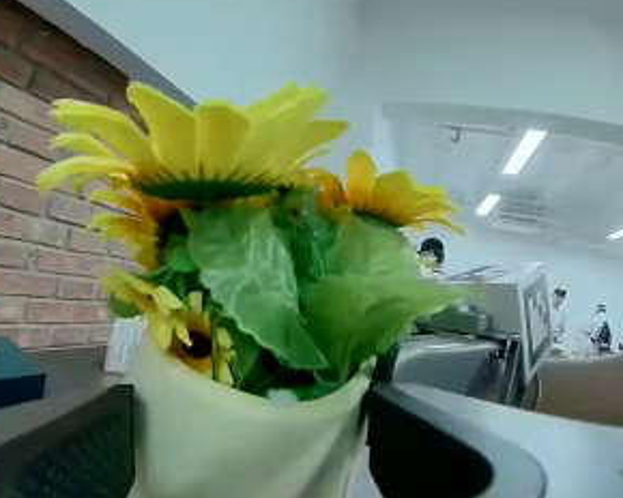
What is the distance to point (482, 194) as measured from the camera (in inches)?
195.25

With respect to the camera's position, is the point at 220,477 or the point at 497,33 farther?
the point at 497,33

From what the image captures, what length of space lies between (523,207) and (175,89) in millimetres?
5686

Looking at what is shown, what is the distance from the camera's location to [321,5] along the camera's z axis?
1277 millimetres

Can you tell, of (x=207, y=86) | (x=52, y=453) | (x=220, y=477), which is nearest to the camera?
(x=52, y=453)

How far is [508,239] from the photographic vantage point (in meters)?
5.435

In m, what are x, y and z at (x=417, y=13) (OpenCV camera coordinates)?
(0.703, -1.419, 1.724)

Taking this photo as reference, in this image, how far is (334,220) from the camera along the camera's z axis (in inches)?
4.66

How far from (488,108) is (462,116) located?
0.172 metres

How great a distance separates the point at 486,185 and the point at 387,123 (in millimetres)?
3379

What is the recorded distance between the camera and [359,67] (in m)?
1.778

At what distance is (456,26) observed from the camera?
5.404 feet

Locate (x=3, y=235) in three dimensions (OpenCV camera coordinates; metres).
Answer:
(-0.570, -0.022, 0.440)

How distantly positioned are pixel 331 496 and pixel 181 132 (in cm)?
13.6

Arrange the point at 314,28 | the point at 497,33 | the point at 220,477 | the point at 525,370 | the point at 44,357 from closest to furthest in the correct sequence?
the point at 220,477 < the point at 525,370 < the point at 44,357 < the point at 314,28 < the point at 497,33

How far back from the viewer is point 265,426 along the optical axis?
0.286ft

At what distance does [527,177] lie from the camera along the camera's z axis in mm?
4011

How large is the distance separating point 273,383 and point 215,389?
0.064 feet

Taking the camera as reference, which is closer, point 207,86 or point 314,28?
point 207,86

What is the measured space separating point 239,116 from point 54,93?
678 millimetres

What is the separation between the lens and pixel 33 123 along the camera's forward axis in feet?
1.484

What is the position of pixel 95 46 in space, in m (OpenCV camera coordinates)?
(-0.408, -0.404, 0.478)

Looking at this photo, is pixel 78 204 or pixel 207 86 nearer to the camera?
pixel 78 204
